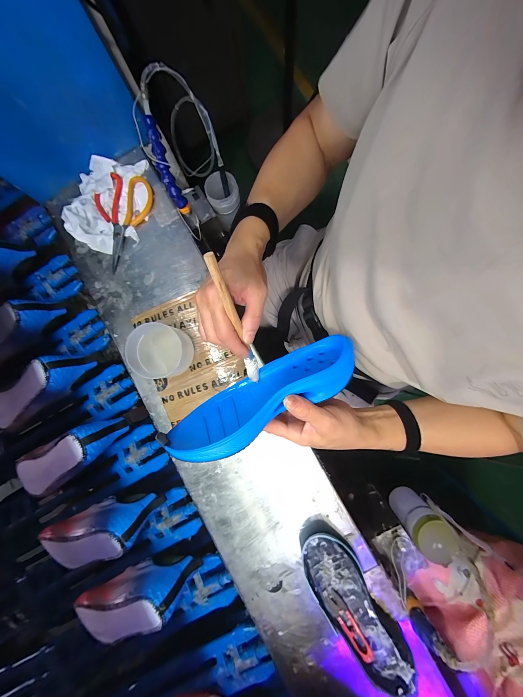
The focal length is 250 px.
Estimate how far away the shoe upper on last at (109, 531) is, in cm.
43.4
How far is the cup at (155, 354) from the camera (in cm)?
42.8
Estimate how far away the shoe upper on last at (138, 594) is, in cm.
43.3
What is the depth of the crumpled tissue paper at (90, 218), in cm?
49.7
